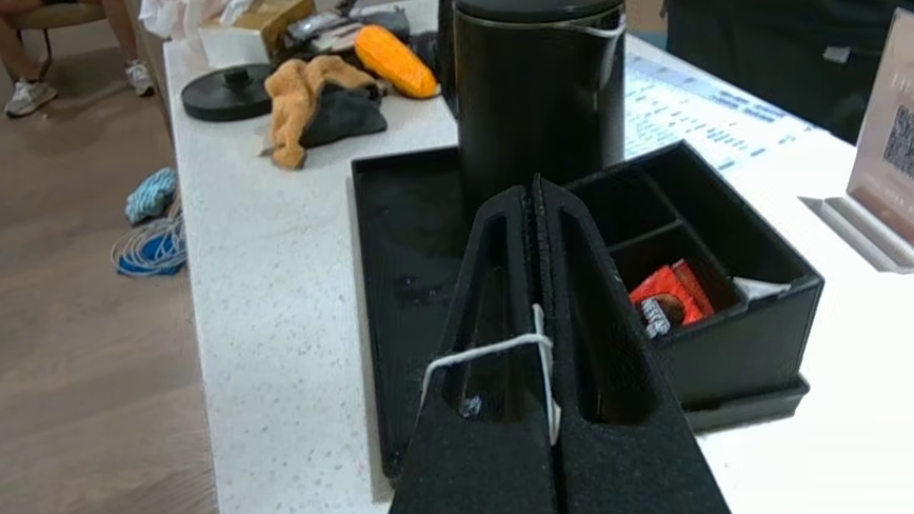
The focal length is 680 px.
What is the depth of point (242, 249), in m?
0.574
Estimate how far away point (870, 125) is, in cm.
51.9
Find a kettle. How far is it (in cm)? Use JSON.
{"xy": [540, 16], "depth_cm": 42.2}
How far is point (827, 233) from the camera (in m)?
0.527
